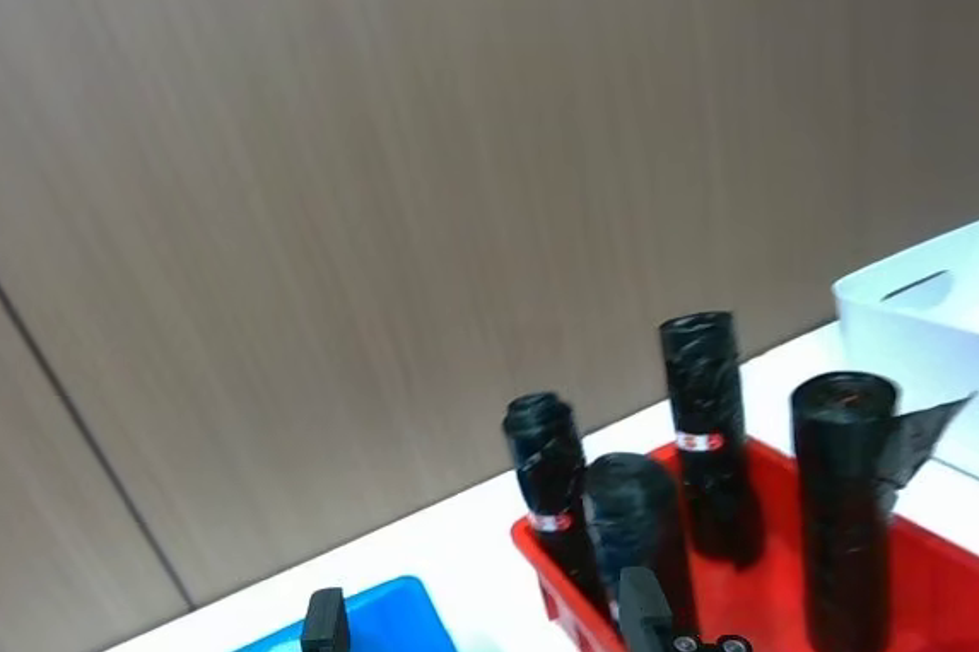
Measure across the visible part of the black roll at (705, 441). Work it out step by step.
Real size ~ 4.1 cm
Edges: (677, 445), (743, 436)
Size in the image = sqrt((743 - 677)**2 + (445 - 436)**2) = 67 px
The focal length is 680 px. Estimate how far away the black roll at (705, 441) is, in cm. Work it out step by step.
Depth = focal length * real size / size in the image = 680 * 4.1 / 67 = 41.6 cm
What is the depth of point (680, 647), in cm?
15.6
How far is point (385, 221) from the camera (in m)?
0.513
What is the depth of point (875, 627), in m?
0.346
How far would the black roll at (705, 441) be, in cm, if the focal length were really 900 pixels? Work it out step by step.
Depth = focal length * real size / size in the image = 900 * 4.1 / 67 = 55.1 cm
